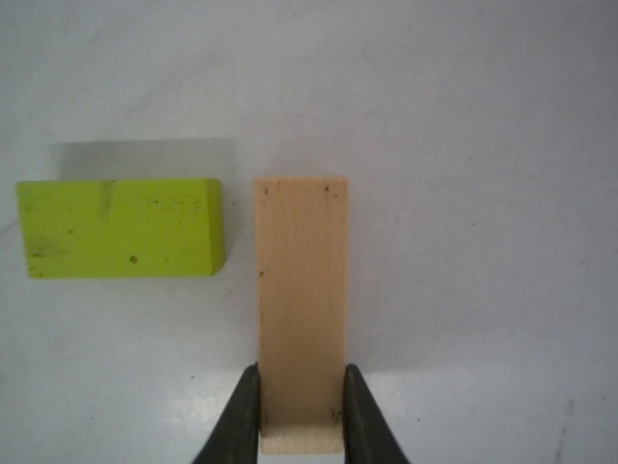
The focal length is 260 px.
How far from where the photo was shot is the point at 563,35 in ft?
0.281

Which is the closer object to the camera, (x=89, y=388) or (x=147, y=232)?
(x=147, y=232)

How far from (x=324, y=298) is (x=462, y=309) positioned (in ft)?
0.179

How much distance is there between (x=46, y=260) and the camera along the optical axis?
0.253ft

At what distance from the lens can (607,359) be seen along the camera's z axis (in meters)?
0.101

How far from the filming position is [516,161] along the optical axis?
3.57 inches

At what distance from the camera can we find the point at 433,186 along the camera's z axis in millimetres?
91

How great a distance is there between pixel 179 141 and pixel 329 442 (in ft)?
0.349

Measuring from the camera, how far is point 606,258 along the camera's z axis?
0.096 meters

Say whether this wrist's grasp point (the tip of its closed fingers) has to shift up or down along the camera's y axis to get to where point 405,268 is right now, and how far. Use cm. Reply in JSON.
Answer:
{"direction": "up", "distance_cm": 3.8}

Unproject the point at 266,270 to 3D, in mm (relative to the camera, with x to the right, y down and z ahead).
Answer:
(-13, 11, 81)

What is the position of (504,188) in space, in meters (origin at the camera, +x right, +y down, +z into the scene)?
(0.067, -0.014, 0.092)

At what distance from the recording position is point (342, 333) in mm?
84

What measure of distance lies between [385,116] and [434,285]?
59 mm

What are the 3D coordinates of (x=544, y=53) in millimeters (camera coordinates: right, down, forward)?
(76, -54, 86)

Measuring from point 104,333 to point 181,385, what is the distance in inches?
1.36

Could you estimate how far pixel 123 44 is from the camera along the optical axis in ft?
0.270

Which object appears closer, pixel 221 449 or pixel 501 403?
pixel 221 449

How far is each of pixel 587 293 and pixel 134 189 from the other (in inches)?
6.21

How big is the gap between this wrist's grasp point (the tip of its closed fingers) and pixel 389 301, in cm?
4.1

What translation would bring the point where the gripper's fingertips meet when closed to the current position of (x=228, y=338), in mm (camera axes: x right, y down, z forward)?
(-29, -13, 3)

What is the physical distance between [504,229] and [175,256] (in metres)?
0.111

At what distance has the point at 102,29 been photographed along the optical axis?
0.267ft

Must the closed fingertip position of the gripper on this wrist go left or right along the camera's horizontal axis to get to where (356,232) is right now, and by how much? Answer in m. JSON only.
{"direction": "right", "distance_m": 0.019}
